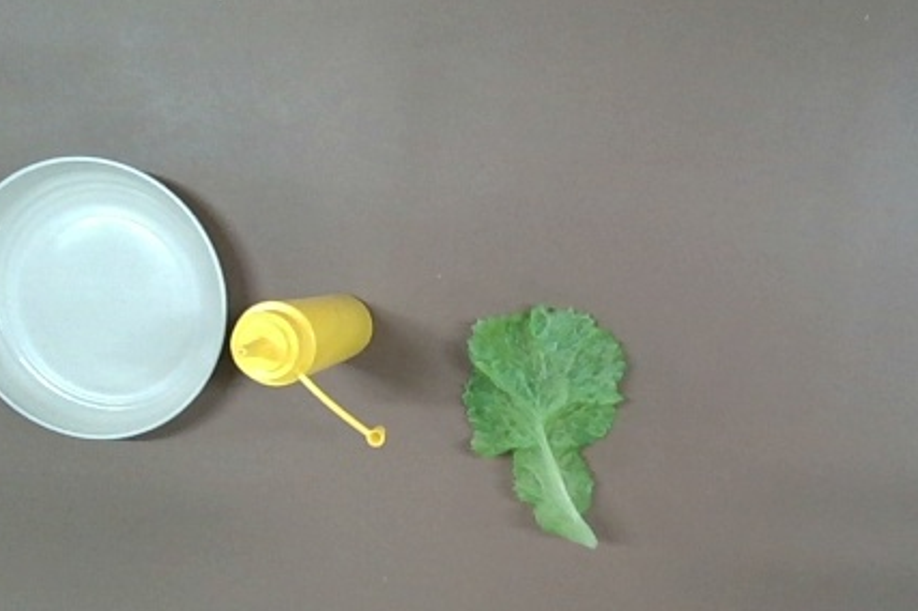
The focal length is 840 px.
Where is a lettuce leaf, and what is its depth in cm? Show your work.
Pixel: (540, 396)
Endpoints: (527, 501), (554, 307)
Span in the image = sqrt((554 - 527)**2 + (501 - 307)**2) = 196 px
Physical span ~ 14.0 cm
Depth = focal length * physical span / span in the image = 840 * 14.0 / 196 = 60.0 cm
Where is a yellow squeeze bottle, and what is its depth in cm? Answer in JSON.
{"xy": [293, 338], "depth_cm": 46.7}
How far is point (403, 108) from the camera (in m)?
0.580
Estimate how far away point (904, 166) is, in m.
0.572
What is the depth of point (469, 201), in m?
0.588
